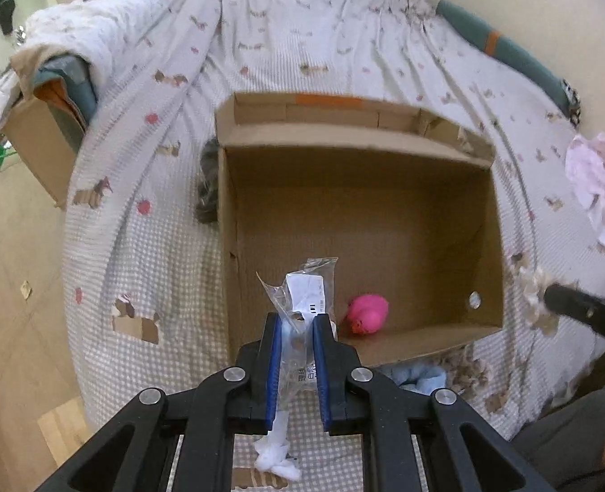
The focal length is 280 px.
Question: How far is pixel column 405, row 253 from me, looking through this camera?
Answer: 33.2 centimeters

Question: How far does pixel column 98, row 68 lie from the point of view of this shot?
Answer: 31.6 centimeters

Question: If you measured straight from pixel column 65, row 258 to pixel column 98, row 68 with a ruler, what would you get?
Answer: 33.9 centimeters

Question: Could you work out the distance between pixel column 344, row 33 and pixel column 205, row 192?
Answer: 81.7 centimeters

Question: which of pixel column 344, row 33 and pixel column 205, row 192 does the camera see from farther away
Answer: pixel column 344, row 33

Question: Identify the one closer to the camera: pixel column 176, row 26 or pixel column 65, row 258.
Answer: pixel column 65, row 258

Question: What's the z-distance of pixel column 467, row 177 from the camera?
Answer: 28.6 centimeters

